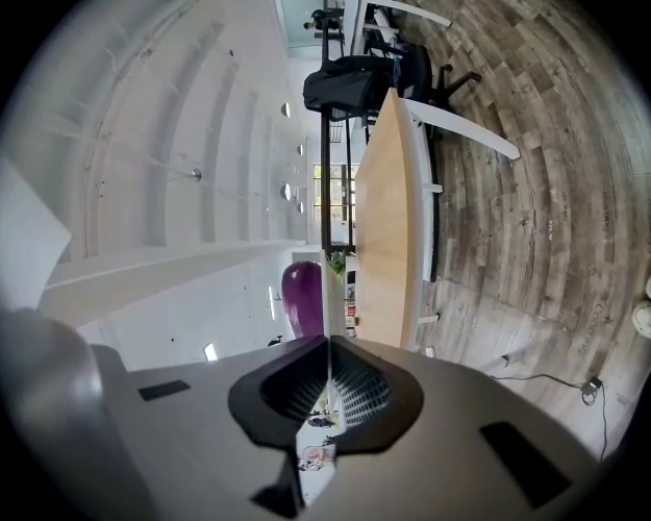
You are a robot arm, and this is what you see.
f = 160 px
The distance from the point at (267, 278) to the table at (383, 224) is 5.7 m.
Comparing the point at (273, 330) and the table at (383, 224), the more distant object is the point at (273, 330).
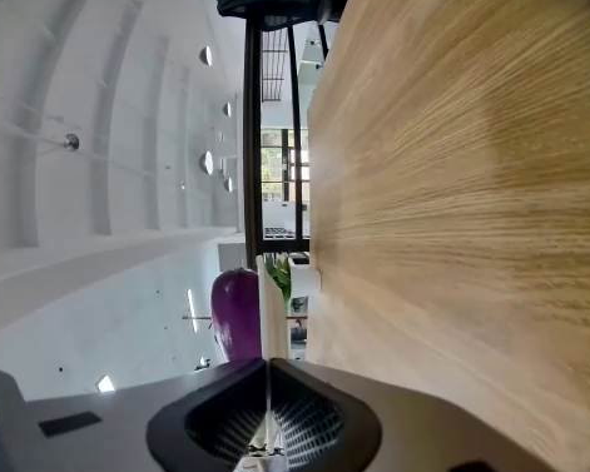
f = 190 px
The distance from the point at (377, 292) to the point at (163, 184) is 5.2 m.
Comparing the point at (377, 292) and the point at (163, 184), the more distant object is the point at (163, 184).
